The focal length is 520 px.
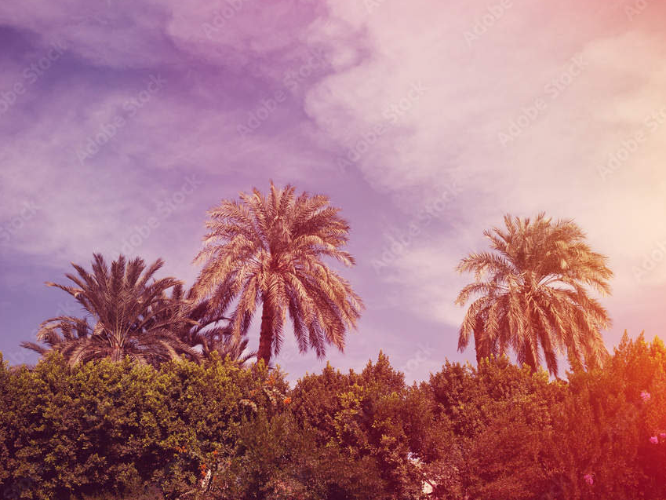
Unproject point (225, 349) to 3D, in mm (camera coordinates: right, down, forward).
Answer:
(-5478, 5081, 26489)

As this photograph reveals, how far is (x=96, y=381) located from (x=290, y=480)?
6.03 m

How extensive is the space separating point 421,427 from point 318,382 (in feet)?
11.3

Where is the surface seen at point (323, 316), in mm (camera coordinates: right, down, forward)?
(-384, 2704, 21088)

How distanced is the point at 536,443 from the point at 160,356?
53.5 ft

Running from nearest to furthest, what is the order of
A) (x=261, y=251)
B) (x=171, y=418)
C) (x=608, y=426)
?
(x=608, y=426) → (x=171, y=418) → (x=261, y=251)

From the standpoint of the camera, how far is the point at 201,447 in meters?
13.9

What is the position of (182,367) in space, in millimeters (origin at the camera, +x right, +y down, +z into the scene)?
(-4321, 3378, 14900)

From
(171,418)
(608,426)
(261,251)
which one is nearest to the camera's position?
(608,426)

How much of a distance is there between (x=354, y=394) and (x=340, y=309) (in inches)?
284

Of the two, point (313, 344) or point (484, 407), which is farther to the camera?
point (313, 344)

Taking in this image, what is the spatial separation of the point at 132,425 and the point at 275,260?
9.65m

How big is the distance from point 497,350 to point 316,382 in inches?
445

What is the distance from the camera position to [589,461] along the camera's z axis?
37.7ft

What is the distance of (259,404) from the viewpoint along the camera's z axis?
14.8 metres

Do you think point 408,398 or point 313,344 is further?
point 313,344

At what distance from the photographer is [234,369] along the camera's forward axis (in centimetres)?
1548

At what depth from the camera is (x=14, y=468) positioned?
41.7ft

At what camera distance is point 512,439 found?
12.4m

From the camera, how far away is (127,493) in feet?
43.5

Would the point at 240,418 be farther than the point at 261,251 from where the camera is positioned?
No

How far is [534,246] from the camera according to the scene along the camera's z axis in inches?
933

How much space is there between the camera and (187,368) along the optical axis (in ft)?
48.8
